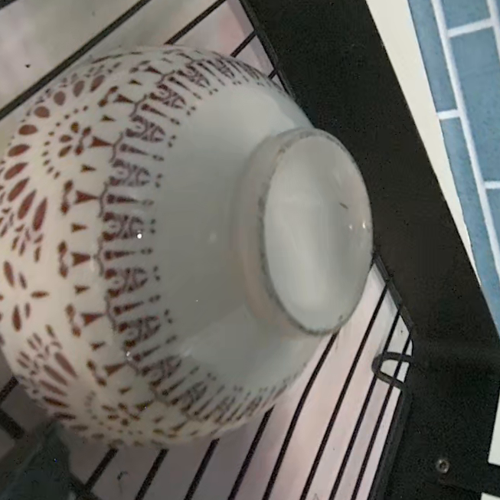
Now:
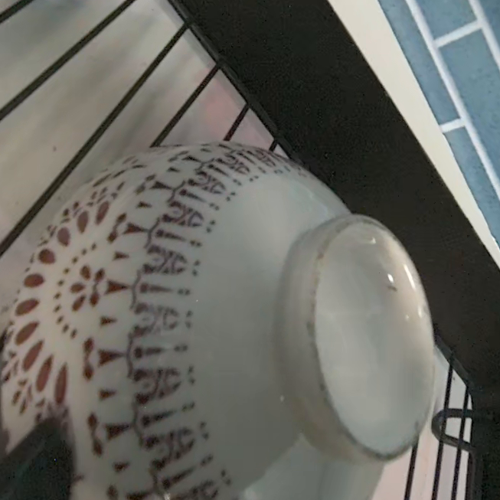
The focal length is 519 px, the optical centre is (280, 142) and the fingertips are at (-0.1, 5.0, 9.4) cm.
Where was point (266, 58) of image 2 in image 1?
out of view
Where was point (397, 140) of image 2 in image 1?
[387, 99]
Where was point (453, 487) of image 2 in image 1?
[380, 414]
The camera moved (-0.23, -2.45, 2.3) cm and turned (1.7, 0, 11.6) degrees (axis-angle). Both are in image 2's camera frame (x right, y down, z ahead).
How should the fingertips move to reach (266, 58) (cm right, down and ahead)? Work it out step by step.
Match in image 1: out of view, so can't triangulate
Estimated depth ≈ 21.3 cm
Right of the camera ≈ -0.6 cm
Down from the camera ≈ -3.2 cm
Offset = (right, down, depth) - fingertips = (-0.6, -3.2, 21.3) - (-0.1, 5.0, 9.4) = (-0.5, -8.2, 11.9) cm
Would closing now pinch that exact spot? no
